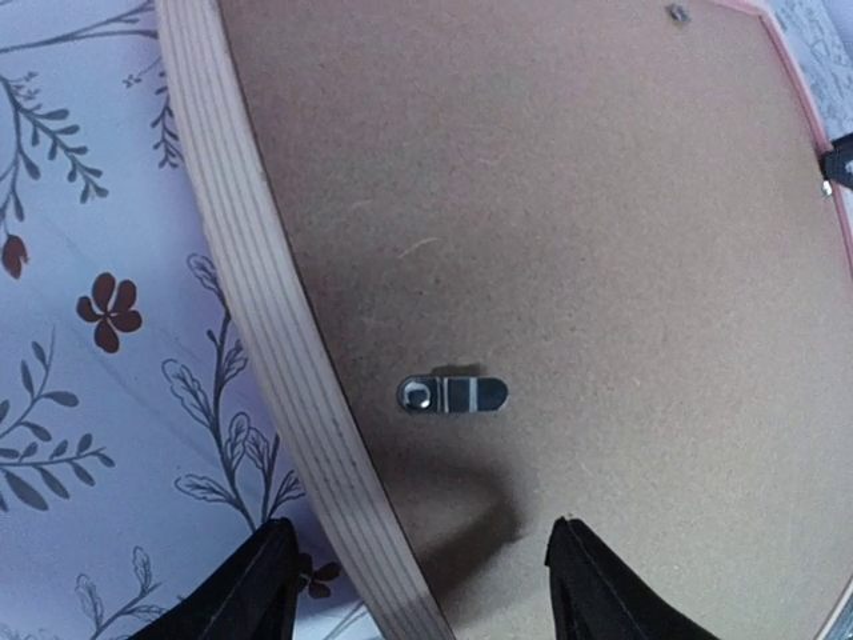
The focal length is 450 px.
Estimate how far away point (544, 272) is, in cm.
11.4
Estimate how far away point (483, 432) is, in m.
0.106
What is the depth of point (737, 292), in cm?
14.1
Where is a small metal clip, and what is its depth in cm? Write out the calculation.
Location: (421, 394)
Edges: (397, 394), (507, 394)
Apparent span = 507 - 397 = 110 px
True span ≈ 2.5 cm
Distance = focal length * true span / apparent span = 450 * 2.5 / 110 = 10.2 cm
